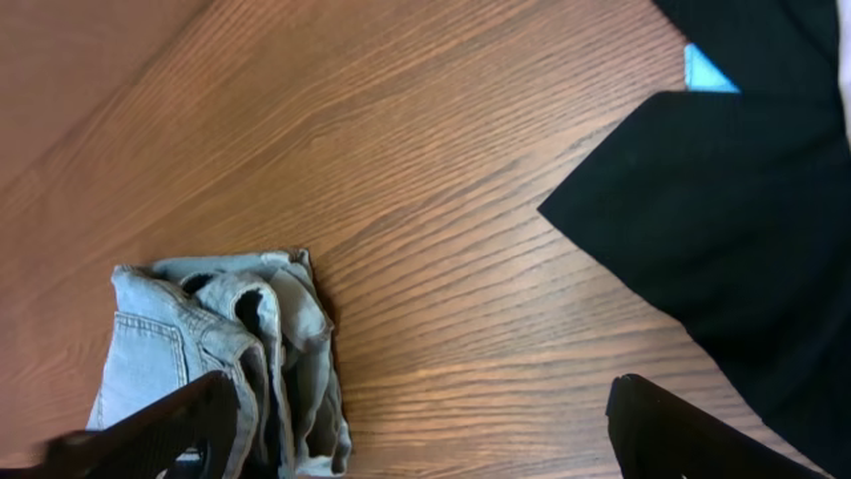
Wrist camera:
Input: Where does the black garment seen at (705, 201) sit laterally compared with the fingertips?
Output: 14.7cm to the right
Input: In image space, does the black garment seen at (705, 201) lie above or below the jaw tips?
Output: Above
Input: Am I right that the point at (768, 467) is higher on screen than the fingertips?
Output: No
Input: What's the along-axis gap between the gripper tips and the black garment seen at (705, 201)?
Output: Approx. 14.1cm
